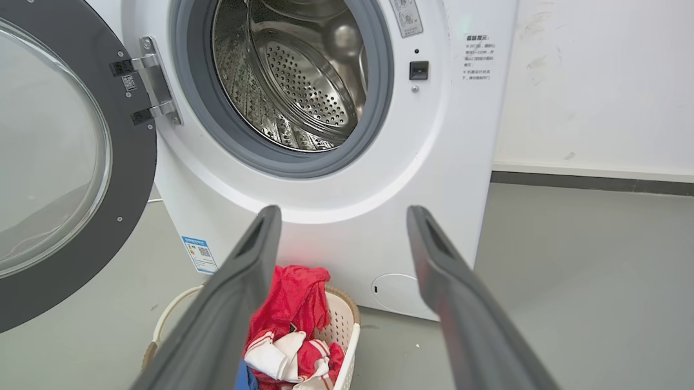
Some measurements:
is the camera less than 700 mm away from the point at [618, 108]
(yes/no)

No

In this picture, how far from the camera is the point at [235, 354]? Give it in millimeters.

70 mm

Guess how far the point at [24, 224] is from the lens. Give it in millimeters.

418 mm

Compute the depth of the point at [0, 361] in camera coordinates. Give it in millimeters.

627 mm

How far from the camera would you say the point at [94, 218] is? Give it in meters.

0.482 m

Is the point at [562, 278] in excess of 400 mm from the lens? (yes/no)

Yes

